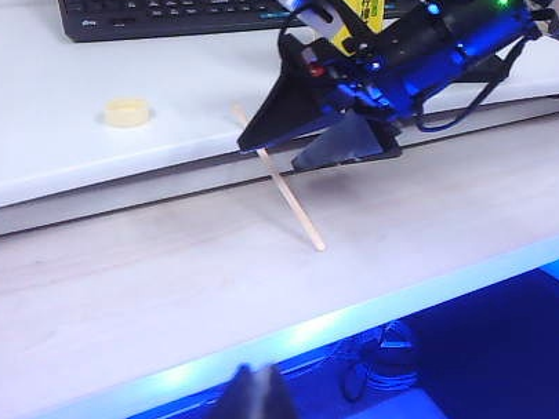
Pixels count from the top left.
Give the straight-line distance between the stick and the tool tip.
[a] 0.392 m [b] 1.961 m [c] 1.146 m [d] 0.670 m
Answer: a
